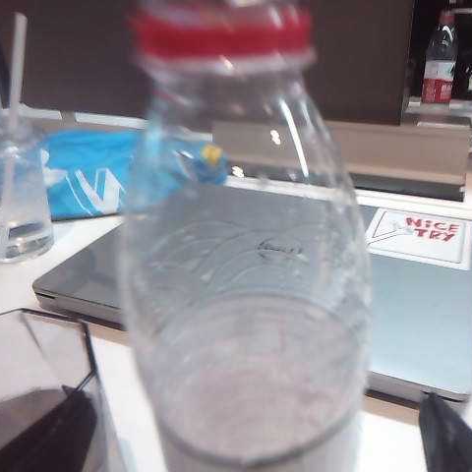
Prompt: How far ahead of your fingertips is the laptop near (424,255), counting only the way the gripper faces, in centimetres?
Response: About 25 centimetres

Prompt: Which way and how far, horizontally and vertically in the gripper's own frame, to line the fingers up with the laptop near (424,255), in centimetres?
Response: Right: 11 centimetres / down: 13 centimetres

